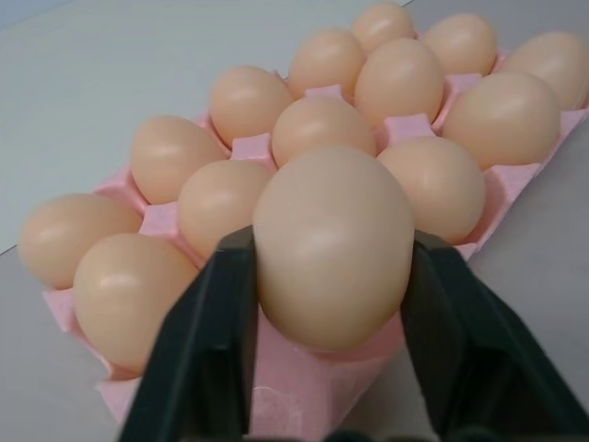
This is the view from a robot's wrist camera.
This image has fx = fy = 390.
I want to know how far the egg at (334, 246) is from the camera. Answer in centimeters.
7.7

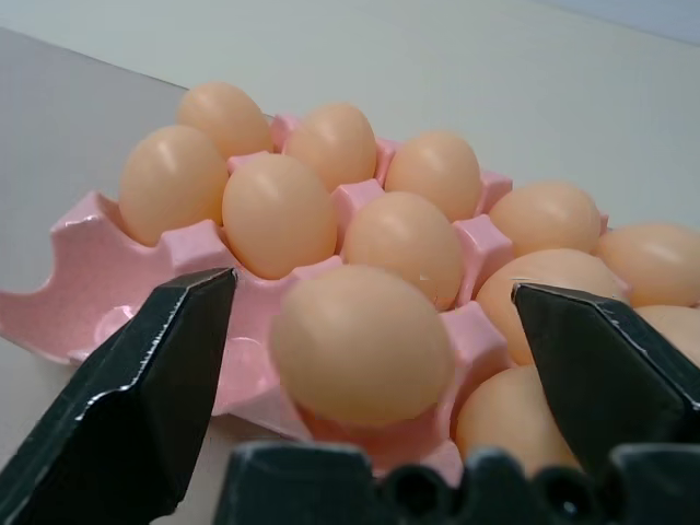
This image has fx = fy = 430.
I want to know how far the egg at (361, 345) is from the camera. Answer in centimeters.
10.4

